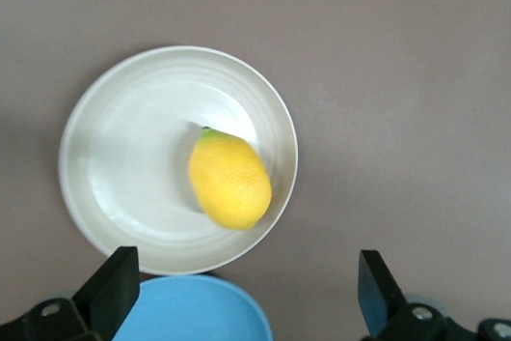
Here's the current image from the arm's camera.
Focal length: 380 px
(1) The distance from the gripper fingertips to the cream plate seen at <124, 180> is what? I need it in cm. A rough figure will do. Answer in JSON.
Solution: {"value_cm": 19}
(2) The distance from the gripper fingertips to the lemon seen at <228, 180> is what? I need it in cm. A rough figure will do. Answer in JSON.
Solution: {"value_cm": 13}
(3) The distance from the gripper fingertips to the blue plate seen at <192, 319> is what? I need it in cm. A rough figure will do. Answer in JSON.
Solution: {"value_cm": 23}
